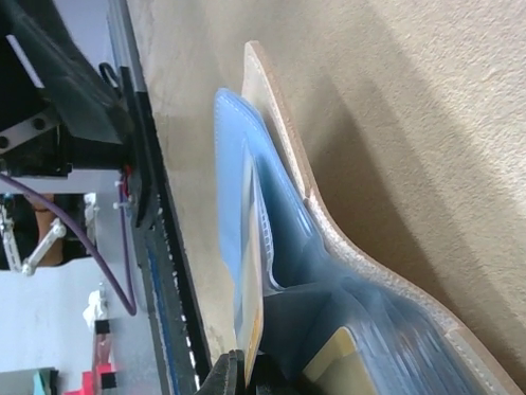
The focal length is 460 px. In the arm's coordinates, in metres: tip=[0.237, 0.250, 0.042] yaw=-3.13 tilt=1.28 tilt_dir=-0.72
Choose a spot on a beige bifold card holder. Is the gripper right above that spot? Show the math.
Beige bifold card holder: pixel (362, 340)
Where the gripper would land: (338, 359)
Gap right in the image: about 0.040 m
Gap up in the image: about 0.018 m
Image right, in the arm's axes = (cos(yaw), sin(yaw)) = (cos(-3.13), sin(-3.13)) = (-1.000, -0.012)
Image up, in the arm's axes = (-sin(yaw), cos(yaw)) = (0.012, -1.000)
Move = gap right * image right + gap up * image up = 0.040 * (-1.000, -0.012) + 0.018 * (0.012, -1.000) = (-0.040, -0.018) m
Goal = tip + move = (0.237, 0.250) + (-0.040, -0.018) = (0.197, 0.232) m
Distance to move = sqrt((-0.040)^2 + (-0.018)^2) = 0.044 m
Lined up (within 0.02 m)? 0.044 >= 0.02, so no
